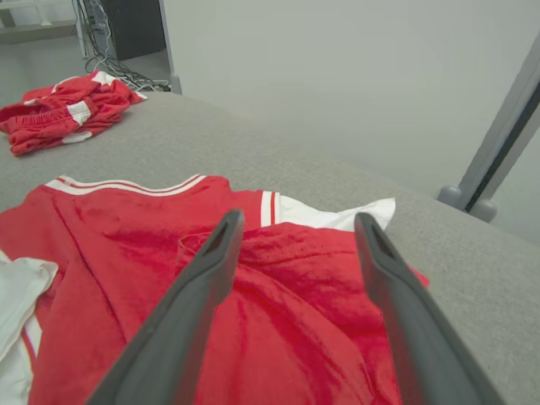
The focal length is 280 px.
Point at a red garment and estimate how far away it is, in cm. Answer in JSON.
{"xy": [66, 111], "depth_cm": 33.1}
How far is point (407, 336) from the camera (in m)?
0.07
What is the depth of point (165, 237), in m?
0.21
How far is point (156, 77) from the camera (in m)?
1.55
